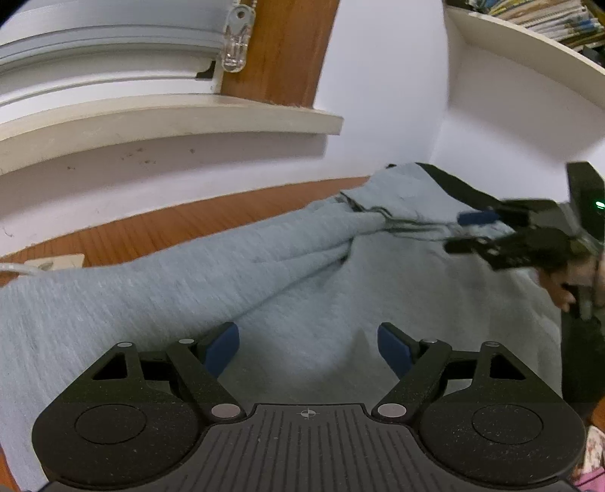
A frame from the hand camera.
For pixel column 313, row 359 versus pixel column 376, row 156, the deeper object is pixel column 376, row 156.
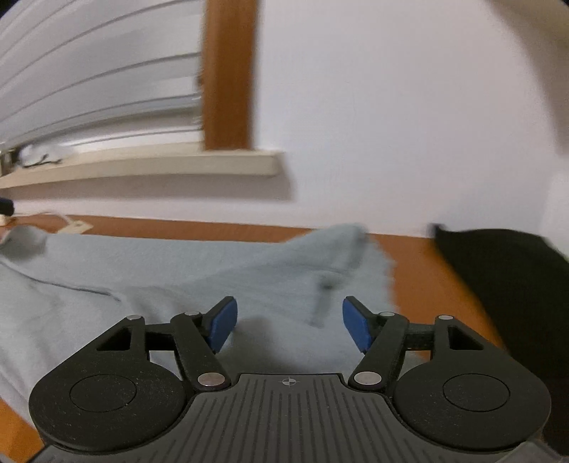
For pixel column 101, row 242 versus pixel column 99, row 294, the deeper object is pixel column 101, row 242.
